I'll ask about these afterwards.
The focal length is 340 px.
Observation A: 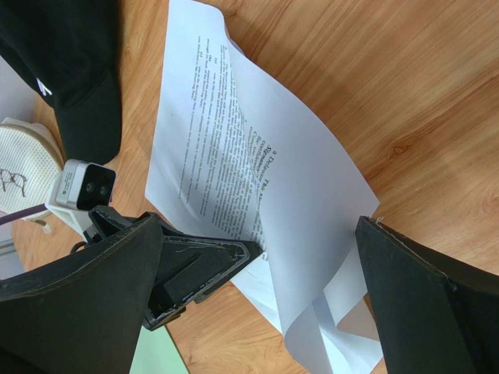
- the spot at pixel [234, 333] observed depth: 34 cm
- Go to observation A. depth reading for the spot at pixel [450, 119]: 18 cm
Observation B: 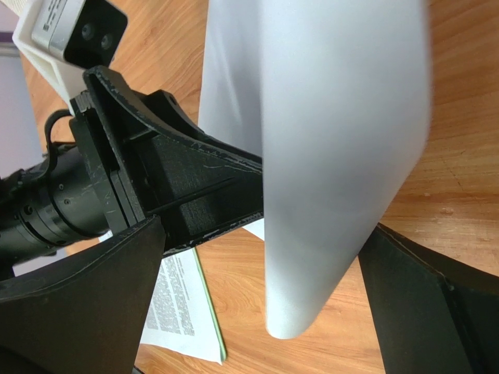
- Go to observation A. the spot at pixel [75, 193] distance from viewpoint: 28 cm
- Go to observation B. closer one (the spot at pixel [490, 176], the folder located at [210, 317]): the spot at pixel [490, 176]
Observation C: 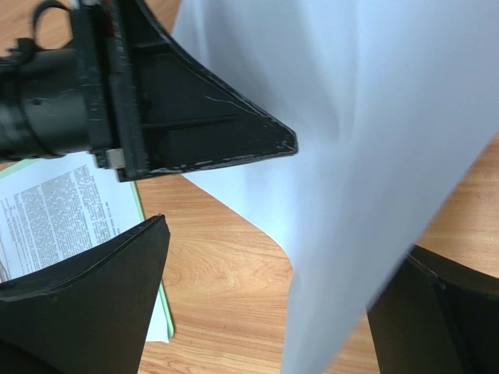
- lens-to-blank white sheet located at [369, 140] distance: 20 cm
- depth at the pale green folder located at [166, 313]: 31 cm
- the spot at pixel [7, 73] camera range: 17 cm
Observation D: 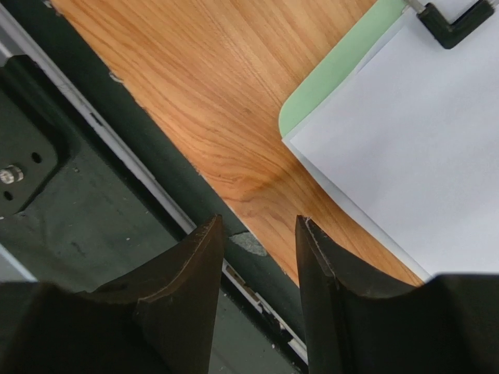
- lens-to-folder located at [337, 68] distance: 13 cm
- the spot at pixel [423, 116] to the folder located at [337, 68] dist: 4 cm
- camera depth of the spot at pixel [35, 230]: 21 cm
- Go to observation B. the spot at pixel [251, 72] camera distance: 24 cm
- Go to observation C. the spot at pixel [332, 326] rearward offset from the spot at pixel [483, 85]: 6 cm
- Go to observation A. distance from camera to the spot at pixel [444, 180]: 19 cm
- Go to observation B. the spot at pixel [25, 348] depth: 7 cm
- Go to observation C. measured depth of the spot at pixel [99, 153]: 16 cm
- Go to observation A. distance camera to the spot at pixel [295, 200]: 15 cm
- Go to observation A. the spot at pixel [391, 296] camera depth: 11 cm
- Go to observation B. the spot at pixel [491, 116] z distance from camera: 14 cm
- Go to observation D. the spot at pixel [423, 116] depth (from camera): 12 cm
